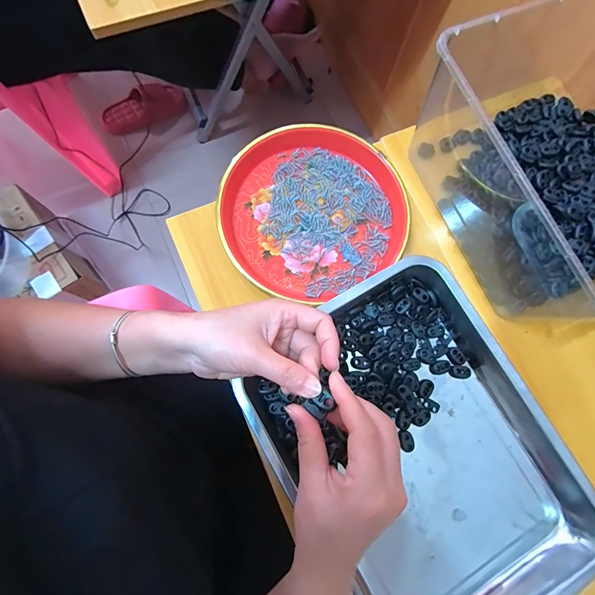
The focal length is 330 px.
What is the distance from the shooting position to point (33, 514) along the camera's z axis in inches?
6.84

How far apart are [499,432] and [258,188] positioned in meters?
0.409

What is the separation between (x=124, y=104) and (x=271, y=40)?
47.1cm

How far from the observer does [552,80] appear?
51.1 cm

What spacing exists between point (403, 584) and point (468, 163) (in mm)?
510

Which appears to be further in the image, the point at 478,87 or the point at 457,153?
the point at 478,87

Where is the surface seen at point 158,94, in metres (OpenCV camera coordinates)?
(-0.408, -0.598, 0.971)

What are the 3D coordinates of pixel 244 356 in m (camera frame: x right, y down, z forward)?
(-0.037, 0.041, 0.231)

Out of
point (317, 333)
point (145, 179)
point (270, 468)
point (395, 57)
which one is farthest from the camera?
point (145, 179)

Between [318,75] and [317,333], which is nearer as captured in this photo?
[317,333]

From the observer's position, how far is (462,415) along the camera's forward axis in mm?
379

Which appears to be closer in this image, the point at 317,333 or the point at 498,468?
the point at 317,333

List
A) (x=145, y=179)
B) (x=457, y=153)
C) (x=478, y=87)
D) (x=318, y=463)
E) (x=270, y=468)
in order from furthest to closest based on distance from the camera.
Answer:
(x=145, y=179)
(x=478, y=87)
(x=457, y=153)
(x=270, y=468)
(x=318, y=463)

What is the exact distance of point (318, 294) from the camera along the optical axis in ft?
1.272

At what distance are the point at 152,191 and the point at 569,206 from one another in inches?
37.51

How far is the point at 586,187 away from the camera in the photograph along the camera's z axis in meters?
0.421

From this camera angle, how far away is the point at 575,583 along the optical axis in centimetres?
32.1

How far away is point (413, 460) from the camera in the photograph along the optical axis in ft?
1.195

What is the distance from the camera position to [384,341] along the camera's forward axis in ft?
1.263

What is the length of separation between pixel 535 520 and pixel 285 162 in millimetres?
508

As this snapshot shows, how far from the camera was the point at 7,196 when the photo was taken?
2.451 feet

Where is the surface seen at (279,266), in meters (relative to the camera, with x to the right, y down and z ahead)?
(-0.022, -0.037, 0.394)

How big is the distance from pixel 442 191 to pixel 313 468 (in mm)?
386
